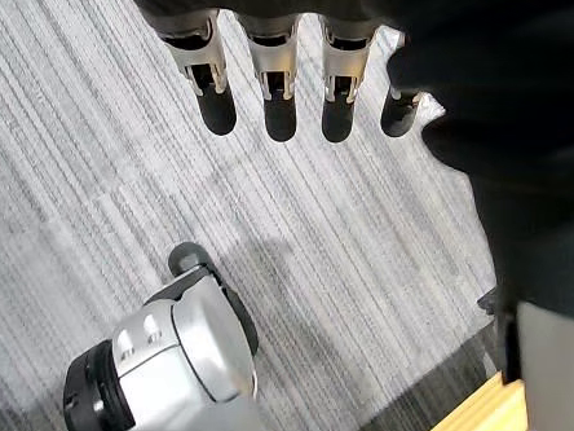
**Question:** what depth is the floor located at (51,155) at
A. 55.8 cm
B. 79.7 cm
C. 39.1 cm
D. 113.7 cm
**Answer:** A

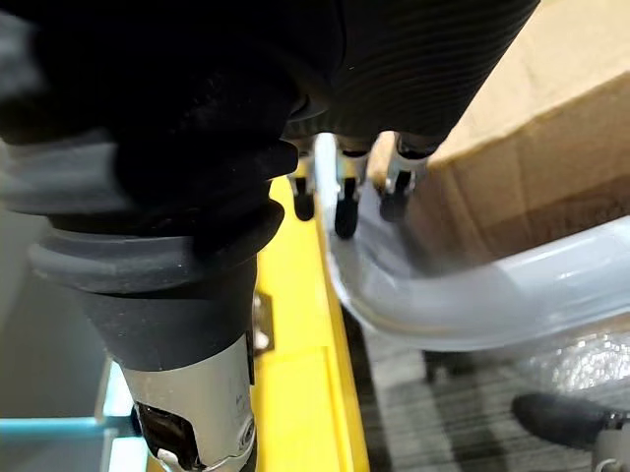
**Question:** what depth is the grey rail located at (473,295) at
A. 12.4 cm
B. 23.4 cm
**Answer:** A

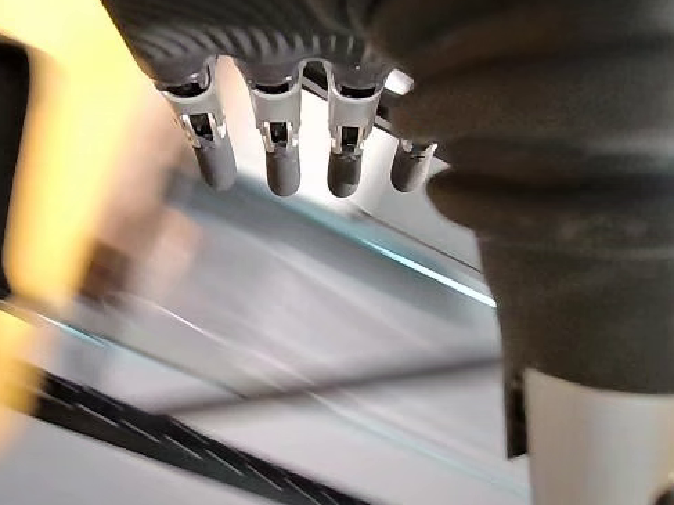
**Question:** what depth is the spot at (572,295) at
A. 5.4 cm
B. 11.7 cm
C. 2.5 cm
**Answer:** A

